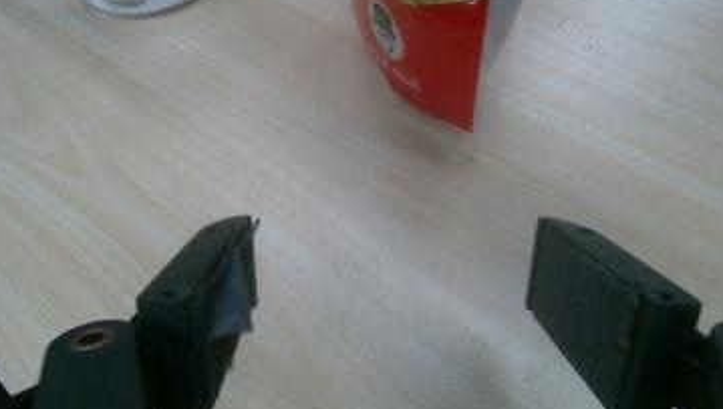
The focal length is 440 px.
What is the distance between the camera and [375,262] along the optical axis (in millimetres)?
149

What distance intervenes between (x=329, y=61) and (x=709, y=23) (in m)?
0.174

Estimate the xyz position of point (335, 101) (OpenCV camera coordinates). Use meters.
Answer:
(-0.011, -0.044, 0.189)

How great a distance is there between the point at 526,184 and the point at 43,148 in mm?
200

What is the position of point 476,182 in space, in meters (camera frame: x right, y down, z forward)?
(0.043, -0.008, 0.164)

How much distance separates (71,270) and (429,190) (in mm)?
133

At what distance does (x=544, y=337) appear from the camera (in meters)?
0.133

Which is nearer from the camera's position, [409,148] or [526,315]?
[526,315]

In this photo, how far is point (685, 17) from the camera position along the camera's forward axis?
0.206 m

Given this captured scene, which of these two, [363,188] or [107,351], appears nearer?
[107,351]

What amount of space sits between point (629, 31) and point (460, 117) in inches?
4.21

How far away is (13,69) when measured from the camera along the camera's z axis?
0.697 ft

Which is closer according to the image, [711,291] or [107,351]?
[107,351]

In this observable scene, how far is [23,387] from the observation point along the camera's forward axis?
13.2 centimetres

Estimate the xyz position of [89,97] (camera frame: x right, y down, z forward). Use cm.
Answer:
(-12.5, -4.9, 19.9)

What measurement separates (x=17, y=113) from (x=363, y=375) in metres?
0.195

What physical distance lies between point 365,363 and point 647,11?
8.16 inches

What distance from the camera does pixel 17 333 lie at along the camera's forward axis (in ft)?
0.465

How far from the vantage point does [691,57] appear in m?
0.192

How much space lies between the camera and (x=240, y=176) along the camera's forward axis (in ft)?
0.560

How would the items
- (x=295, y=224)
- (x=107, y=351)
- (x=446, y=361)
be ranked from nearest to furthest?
(x=107, y=351) → (x=446, y=361) → (x=295, y=224)

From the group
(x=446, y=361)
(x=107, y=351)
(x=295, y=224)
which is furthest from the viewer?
(x=295, y=224)

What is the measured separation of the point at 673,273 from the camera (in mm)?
142
